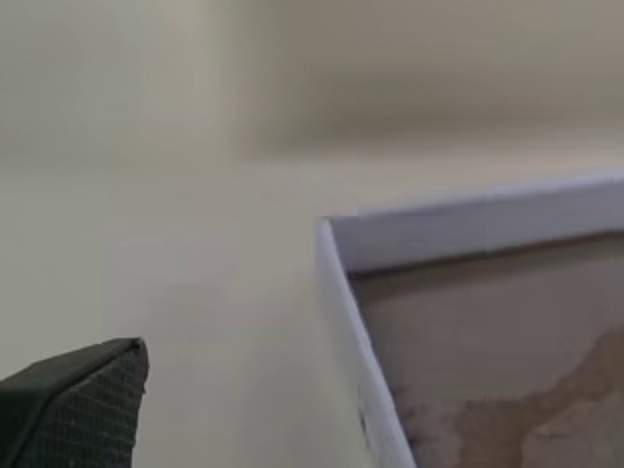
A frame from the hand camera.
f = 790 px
The range from the camera to point column 547, row 407 is 14.7 cm.
Going straight from point column 547, row 337 to point column 287, row 111 covers 8.6 cm.
The camera sees point column 287, row 111 at a depth of 20.1 cm.
Seen from the camera, point column 537, row 399 lies at a depth of 14.8 cm.
Seen from the camera, of point column 103, row 431 and point column 315, row 339 the further one is point column 315, row 339.
The z-distance from the camera to point column 547, row 337 is 15.8 cm.
